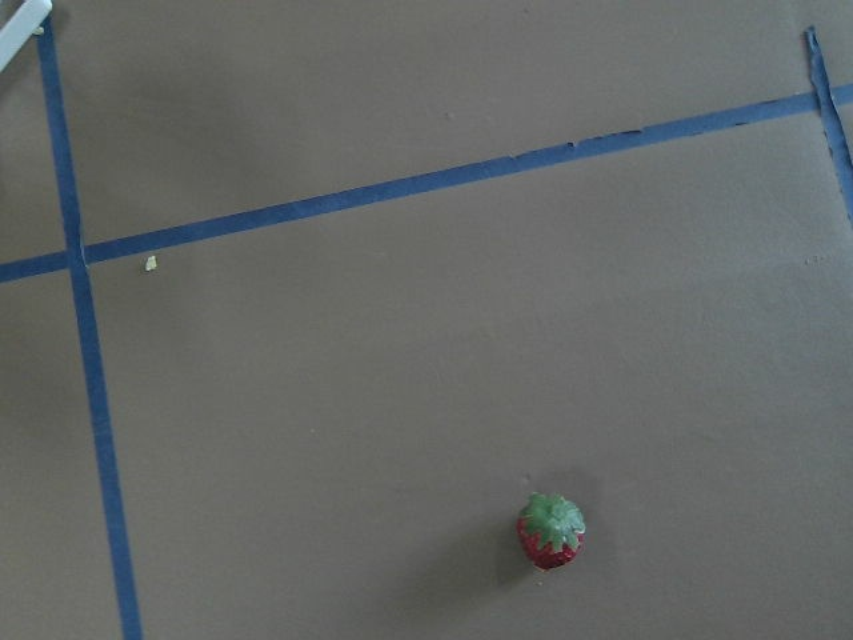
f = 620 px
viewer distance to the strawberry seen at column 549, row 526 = 11 in
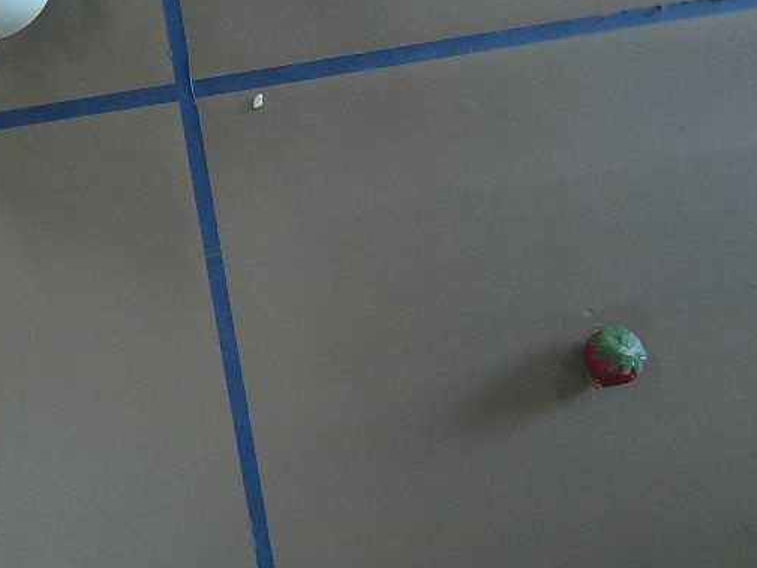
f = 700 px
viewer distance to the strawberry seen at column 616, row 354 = 15 in
